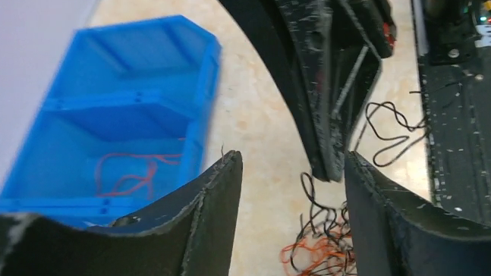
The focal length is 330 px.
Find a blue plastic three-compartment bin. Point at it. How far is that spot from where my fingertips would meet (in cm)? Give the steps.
Where the fingertips would meet: at (292, 160), depth: about 14.9 cm
Blue plastic three-compartment bin: at (111, 152), depth: about 55.7 cm
Forward = object depth - fingertip depth = 55.7 - 14.9 = 40.8 cm
Right of the fingertips: about -31.0 cm
Down from the fingertips: about 4.0 cm
Total distance = sqrt(forward^2 + right^2 + down^2) = sqrt(40.8^2 + (-31.0)^2 + 4.0^2) = 51.4 cm
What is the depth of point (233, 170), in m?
0.12
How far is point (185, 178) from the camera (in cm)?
44.6
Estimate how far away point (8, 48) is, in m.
0.62
